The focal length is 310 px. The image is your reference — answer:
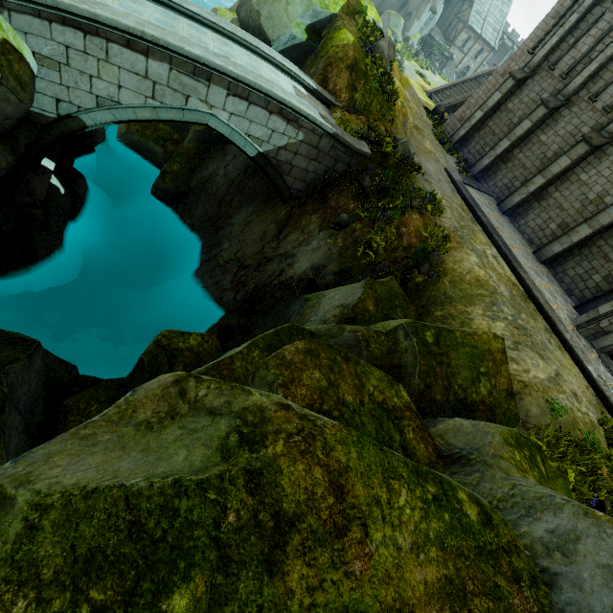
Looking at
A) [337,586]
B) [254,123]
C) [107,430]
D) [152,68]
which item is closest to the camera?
[337,586]

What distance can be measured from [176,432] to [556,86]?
2276cm

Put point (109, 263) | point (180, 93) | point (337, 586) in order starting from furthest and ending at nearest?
point (109, 263)
point (180, 93)
point (337, 586)

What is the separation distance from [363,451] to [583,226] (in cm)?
1667

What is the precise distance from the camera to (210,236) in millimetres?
15648

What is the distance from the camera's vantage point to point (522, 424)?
7508 mm

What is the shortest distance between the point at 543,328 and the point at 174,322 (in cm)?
1511

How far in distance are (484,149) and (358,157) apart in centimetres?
1119

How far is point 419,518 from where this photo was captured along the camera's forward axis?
288 centimetres

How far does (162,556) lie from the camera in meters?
2.03

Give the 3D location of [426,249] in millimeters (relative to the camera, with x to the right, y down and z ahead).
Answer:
(4449, -2109, 11344)

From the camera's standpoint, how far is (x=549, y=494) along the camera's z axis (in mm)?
3668

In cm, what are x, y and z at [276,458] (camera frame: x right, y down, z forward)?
(-26, 133, 269)

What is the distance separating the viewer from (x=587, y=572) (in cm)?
283

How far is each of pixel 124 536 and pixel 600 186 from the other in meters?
19.9

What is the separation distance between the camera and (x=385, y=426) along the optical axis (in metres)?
4.78

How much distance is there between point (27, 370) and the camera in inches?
272

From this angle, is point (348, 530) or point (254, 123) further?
point (254, 123)

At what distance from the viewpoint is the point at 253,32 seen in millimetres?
13547

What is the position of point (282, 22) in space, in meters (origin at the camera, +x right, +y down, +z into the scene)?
(-1.05, -12.21, 13.18)

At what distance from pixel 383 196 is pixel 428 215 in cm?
194

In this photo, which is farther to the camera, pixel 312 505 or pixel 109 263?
pixel 109 263
